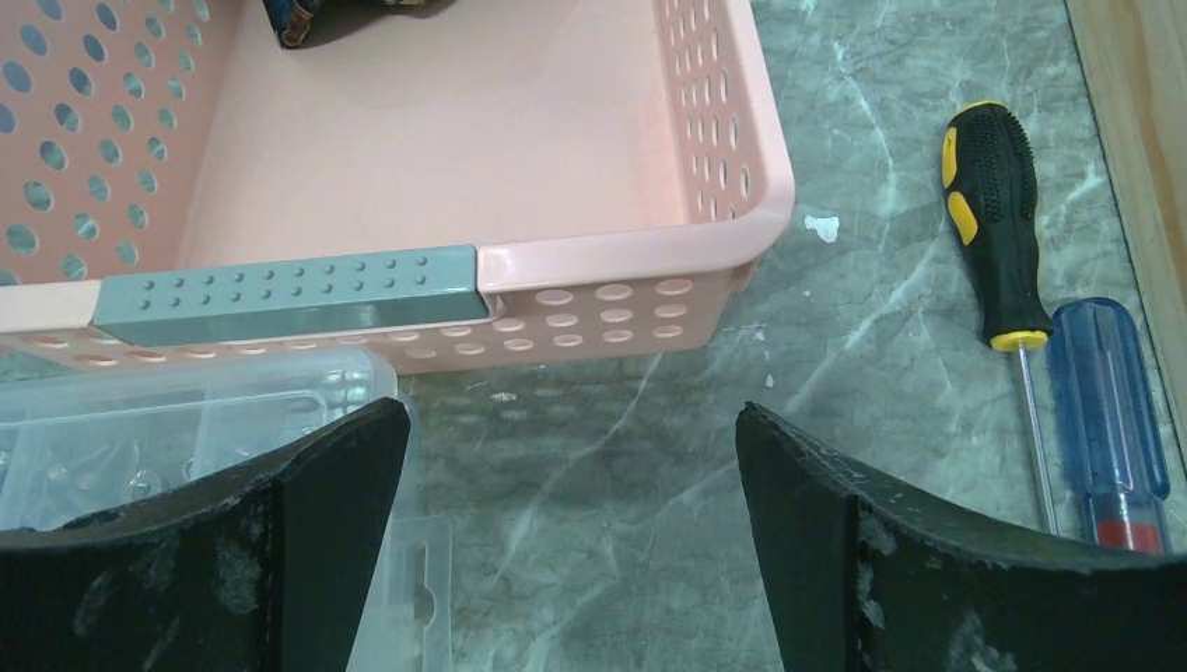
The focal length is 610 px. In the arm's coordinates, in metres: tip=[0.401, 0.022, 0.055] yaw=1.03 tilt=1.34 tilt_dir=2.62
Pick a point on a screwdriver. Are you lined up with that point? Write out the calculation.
Screwdriver: at (987, 164)
Spot straight below the gripper: (583, 456)
Error right in the image ≈ 0.131 m
Error up in the image ≈ 0.085 m
Image right, in the arm's axes = (cos(yaw), sin(yaw)) = (cos(1.03), sin(1.03)) = (0.515, 0.857)
Image up, in the arm's axes = (-sin(yaw), cos(yaw)) = (-0.857, 0.515)
Move = error right * image right + error up * image up = 0.131 * (0.515, 0.857) + 0.085 * (-0.857, 0.515) = (-0.005, 0.156) m
Goal = tip + move = (0.401, 0.022) + (-0.005, 0.156) = (0.396, 0.178) m
Distance to move = sqrt((-0.005)^2 + 0.156^2) = 0.156 m
Lined up (within 0.02 m)? 0.156 >= 0.02, so no
